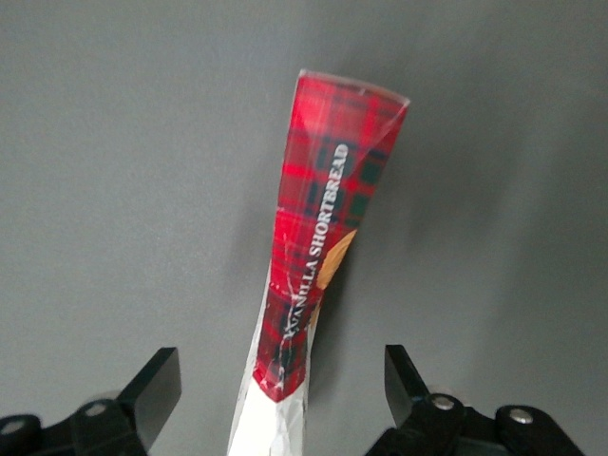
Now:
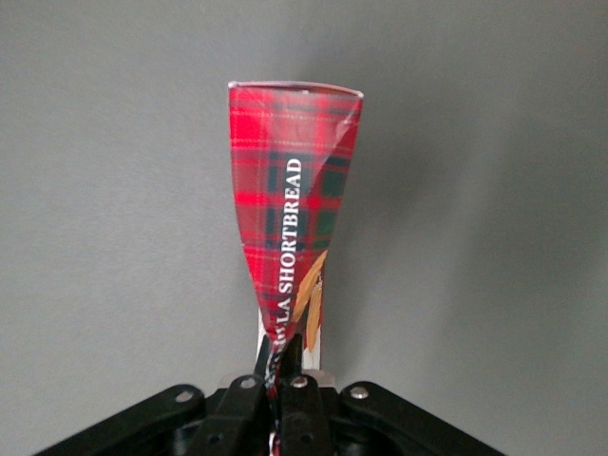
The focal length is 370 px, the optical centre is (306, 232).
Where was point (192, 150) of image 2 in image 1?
[183, 122]
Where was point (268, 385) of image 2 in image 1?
on the gripper
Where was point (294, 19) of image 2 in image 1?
out of view
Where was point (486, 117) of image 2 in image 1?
[508, 90]
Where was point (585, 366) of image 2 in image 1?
out of view
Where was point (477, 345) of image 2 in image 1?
[491, 343]
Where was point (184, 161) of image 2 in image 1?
[175, 134]
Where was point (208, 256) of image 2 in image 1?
[199, 237]
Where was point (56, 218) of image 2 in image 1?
[42, 191]
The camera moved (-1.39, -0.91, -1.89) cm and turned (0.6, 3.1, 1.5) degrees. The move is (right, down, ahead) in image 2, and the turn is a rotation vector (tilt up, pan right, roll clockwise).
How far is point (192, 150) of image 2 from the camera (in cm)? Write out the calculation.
In image 1: (183, 122)
Lens distortion: small
Corrected for the turn = (183, 122) rotated by (-0.6, -3.1, -1.5) degrees = (158, 128)
Parallax in x = 158 − 192 = -34 px
Pixels from centre = 158 − 306 = -148 px
Depth = (focal length × move right − pixels from centre × move ahead) / parallax = (370 × (-1.39) − (-148) × (-1.89)) / (-34) = (-514.3 − 279.72) / (-34) = -794.02 / (-34) = 23.4 cm
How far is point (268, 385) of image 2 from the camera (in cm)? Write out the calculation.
In image 1: it moves with the camera, so can't triangulate
Depth by eye ≈ 11.8 cm
